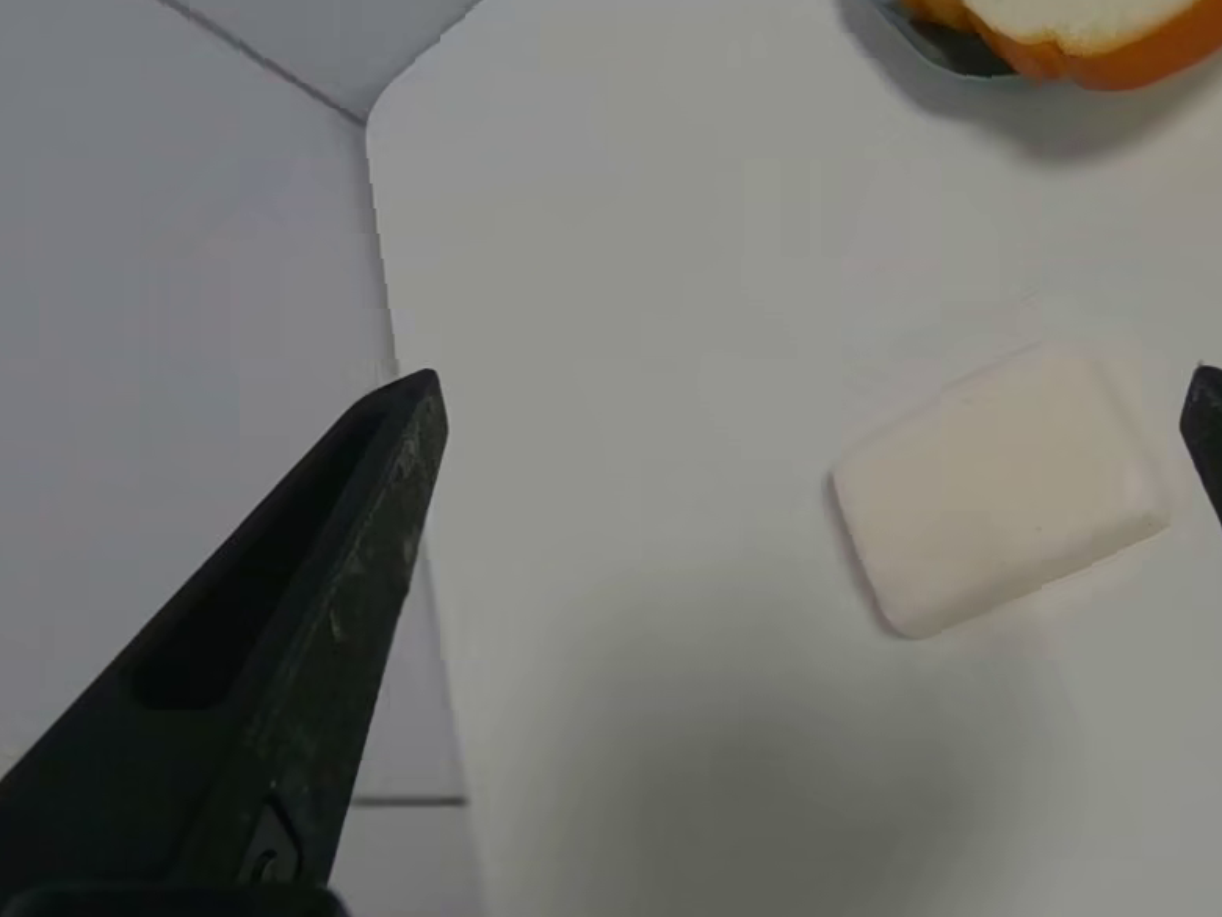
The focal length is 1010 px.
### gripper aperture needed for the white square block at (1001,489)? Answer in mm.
Somewhere near 84 millimeters.

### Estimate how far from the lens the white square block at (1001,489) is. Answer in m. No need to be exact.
It's about 0.28 meters away.

